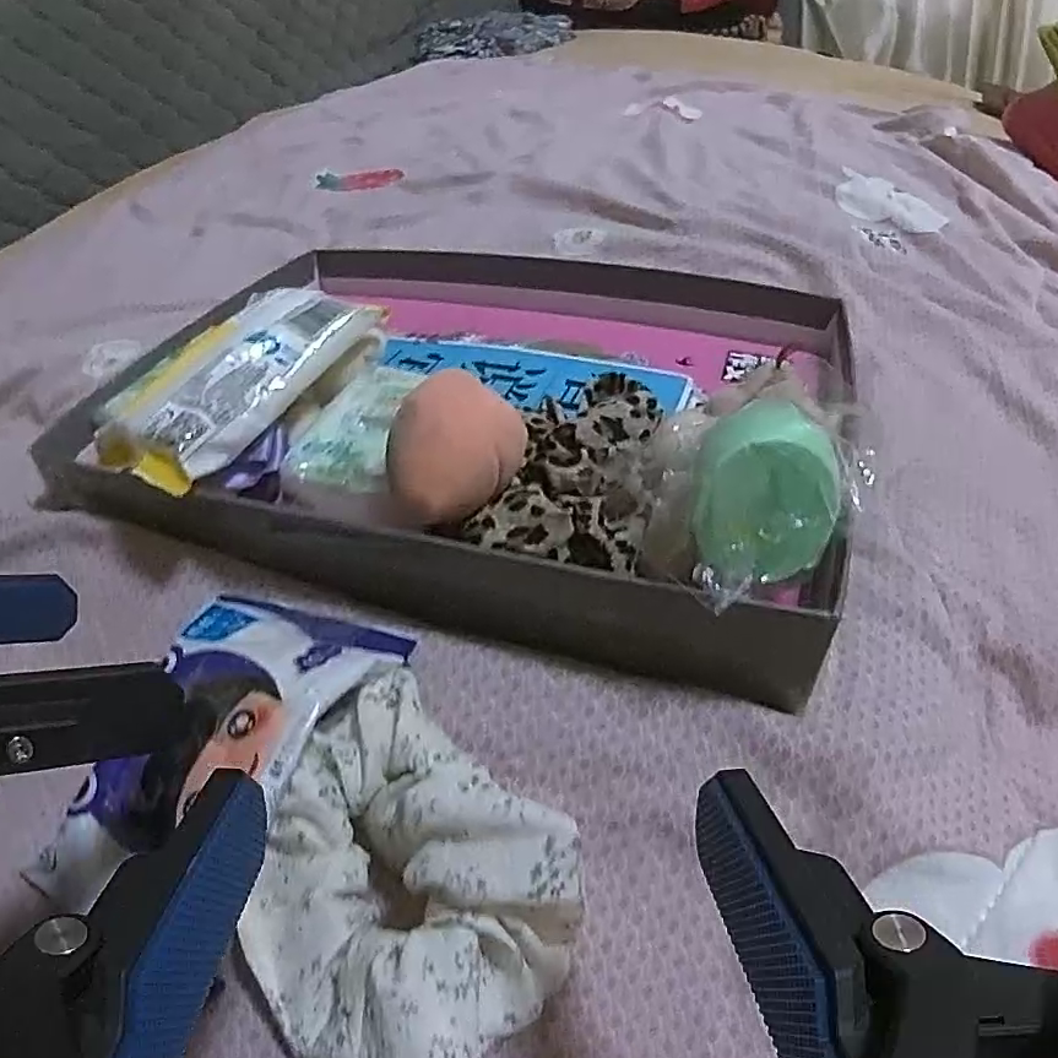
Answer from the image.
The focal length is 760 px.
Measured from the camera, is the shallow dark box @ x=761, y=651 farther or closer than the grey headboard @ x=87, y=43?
Closer
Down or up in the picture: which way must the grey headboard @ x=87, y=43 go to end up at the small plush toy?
Down
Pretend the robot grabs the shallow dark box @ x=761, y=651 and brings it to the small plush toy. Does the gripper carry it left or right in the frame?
Left
